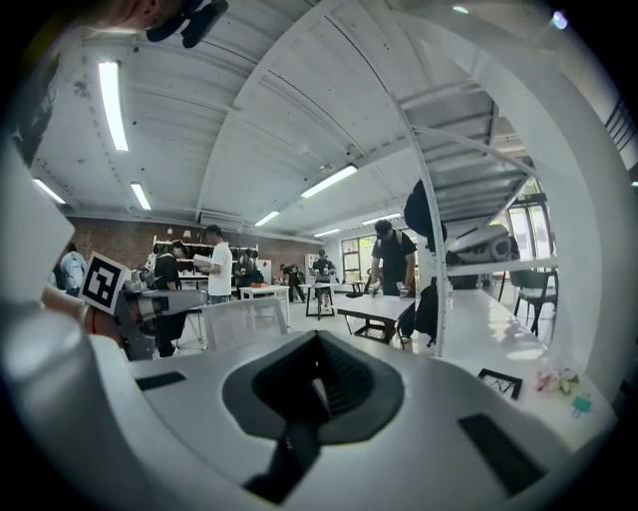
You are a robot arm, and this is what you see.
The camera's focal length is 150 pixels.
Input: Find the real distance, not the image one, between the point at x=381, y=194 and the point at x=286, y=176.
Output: 2.4 m.
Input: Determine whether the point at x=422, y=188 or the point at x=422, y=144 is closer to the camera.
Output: The point at x=422, y=188.
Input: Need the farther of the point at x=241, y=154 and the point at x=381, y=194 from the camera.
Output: The point at x=381, y=194.
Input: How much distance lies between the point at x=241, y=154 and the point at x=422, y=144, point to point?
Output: 2.5 m.
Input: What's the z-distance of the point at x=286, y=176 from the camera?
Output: 2.7 m.
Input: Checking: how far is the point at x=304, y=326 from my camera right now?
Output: 2.8 m.
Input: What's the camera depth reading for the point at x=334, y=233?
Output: 5.4 m.
